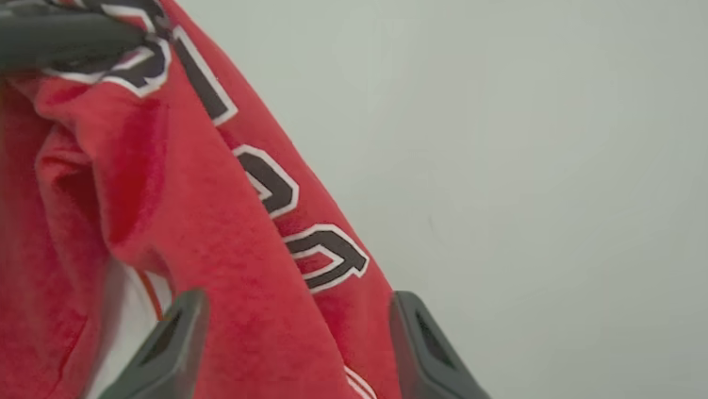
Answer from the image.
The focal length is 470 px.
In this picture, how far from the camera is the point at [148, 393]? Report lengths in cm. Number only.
6.9
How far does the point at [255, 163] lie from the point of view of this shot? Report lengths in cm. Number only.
13.2
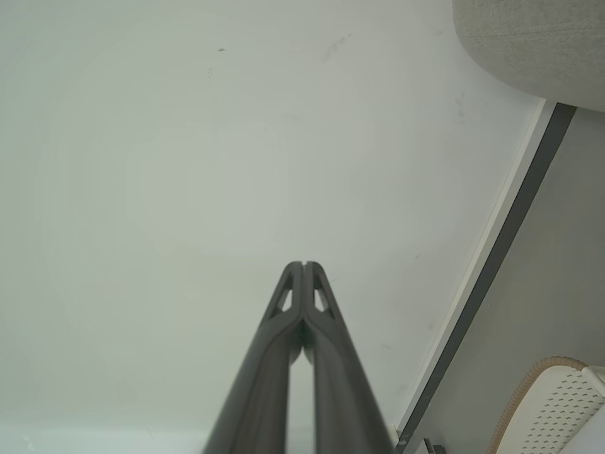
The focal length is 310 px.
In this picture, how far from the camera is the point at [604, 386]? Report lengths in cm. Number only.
29.2
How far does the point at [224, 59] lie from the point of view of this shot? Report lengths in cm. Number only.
47.6
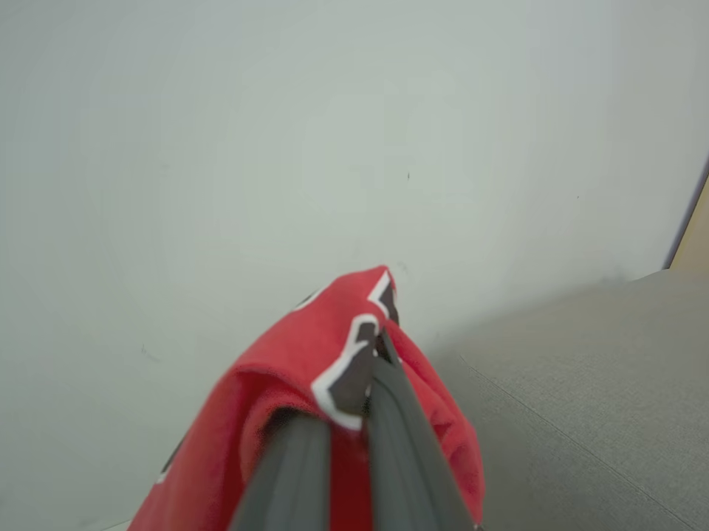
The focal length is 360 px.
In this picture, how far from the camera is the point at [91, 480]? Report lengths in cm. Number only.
46.8
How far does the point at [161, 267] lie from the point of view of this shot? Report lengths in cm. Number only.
43.2
